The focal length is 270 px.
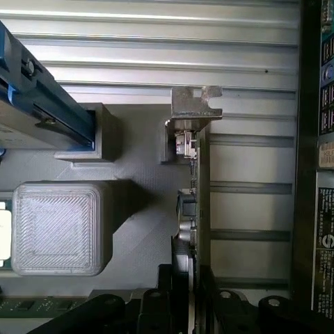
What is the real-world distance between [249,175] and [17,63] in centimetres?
19.0

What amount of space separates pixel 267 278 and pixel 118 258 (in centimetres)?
12.5

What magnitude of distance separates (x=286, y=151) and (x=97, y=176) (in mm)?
160

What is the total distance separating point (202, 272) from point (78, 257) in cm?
7.2

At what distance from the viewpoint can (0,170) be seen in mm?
221

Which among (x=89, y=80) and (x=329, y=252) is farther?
(x=89, y=80)

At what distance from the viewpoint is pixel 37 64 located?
0.105 meters

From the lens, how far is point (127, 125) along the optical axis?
226 mm

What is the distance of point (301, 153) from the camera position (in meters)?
0.213

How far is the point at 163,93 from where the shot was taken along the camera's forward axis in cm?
23.3

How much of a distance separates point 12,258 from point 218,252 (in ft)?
0.582

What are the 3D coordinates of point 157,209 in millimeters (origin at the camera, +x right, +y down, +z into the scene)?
(-8, 35, 223)

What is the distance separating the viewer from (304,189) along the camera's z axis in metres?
0.211

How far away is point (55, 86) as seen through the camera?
12.4cm

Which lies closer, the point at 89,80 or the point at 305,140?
the point at 305,140

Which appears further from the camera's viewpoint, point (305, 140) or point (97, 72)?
point (97, 72)

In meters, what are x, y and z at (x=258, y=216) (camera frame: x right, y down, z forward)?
(0.077, 0.042, 0.229)

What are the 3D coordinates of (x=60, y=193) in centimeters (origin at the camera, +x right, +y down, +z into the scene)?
(-3.2, 0.8, 8.1)

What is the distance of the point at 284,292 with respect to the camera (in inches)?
8.87

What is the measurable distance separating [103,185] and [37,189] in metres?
0.020

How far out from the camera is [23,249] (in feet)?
0.263
